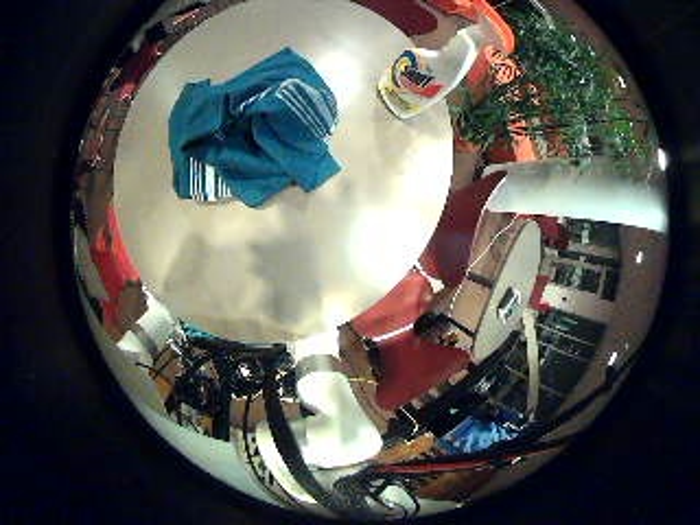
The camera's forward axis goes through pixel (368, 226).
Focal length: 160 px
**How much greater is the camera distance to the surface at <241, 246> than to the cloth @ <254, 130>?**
about 6.6cm

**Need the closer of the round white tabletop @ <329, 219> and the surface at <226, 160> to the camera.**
the surface at <226, 160>

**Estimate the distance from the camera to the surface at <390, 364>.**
about 64.2cm

